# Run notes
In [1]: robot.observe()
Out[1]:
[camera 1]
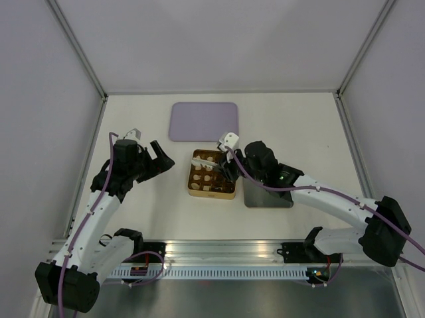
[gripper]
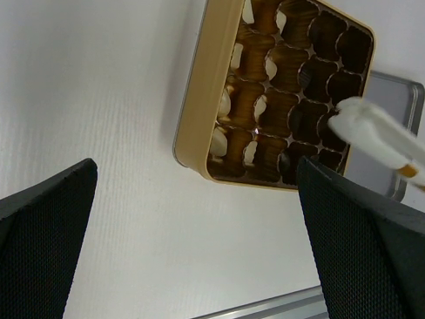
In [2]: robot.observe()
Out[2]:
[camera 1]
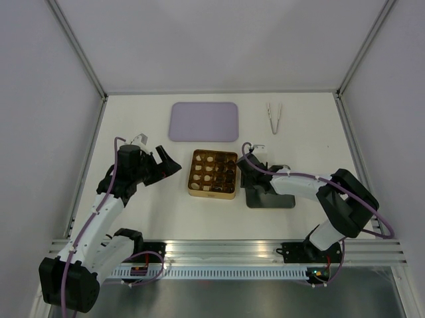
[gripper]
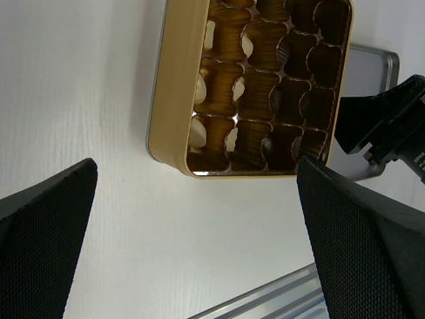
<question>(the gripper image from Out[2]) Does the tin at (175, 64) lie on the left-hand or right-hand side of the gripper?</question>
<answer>left</answer>
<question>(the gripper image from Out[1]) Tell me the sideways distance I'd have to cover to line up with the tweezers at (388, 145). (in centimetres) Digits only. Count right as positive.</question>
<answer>+11.7</answer>
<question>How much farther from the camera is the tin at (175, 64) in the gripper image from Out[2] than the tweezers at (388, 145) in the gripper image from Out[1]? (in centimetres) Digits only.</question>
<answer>5.8</answer>
